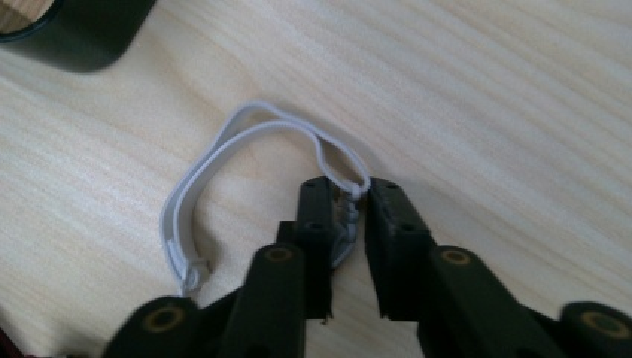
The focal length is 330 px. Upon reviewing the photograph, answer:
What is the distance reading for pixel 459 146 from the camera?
0.373 feet

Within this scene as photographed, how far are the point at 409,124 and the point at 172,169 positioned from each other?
0.09m

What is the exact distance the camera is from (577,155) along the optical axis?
114 mm

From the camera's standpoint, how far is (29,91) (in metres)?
0.11

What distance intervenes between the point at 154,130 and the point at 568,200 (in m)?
0.15

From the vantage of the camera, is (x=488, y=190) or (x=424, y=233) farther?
(x=488, y=190)

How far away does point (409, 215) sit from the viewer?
76mm

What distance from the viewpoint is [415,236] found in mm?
70

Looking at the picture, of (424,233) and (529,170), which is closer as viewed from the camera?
(424,233)

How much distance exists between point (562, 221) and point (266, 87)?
0.378ft

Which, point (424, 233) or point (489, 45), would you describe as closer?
point (424, 233)

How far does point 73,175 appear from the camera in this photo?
11.5 centimetres

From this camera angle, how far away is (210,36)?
0.11 meters

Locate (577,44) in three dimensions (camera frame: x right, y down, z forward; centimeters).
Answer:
(9.1, -4.7, 11.2)

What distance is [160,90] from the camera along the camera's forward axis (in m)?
0.11

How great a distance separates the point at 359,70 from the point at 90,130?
97 mm

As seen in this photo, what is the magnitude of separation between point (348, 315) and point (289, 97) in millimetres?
80

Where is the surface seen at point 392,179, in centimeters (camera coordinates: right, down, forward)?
(2.7, 0.0, 11.4)

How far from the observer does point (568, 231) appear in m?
0.11

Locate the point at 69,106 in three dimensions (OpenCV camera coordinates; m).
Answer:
(-0.087, -0.025, 0.114)

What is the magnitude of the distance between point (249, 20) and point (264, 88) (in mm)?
24
